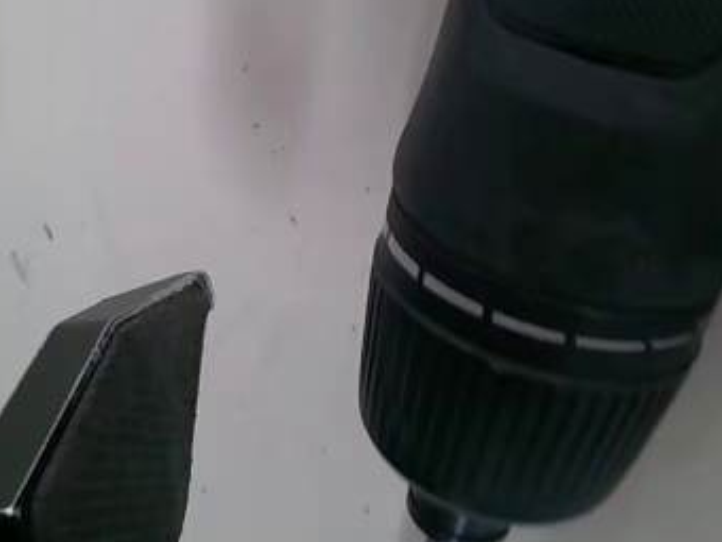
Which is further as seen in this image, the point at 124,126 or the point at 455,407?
the point at 124,126

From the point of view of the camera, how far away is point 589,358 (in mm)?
83

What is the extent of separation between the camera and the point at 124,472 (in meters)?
0.08

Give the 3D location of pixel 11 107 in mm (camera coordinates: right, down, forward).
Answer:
(-60, -28, 143)

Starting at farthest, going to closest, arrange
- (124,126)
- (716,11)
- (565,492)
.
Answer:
(124,126)
(565,492)
(716,11)

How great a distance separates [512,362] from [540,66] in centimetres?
3.0

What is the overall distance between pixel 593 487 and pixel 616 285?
0.03m

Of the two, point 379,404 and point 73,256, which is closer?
point 379,404

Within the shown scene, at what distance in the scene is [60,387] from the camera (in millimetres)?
73

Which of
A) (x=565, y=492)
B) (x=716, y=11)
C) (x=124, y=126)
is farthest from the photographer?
(x=124, y=126)

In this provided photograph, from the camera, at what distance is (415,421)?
0.10 meters

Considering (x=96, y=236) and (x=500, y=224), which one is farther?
(x=96, y=236)

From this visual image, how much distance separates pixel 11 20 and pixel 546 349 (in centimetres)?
10.5

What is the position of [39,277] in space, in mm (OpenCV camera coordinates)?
(-59, 1, 155)

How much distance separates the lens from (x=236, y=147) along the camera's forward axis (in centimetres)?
12.8

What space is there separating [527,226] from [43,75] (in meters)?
0.09

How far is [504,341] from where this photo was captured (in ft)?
0.28

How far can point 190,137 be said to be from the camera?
13.0cm

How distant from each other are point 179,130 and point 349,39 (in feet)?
0.11

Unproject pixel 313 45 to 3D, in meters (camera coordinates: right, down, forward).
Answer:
(-0.007, -0.032, 0.116)

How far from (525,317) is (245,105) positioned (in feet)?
0.20

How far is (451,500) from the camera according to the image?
0.10 meters

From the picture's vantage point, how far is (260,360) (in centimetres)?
14.0
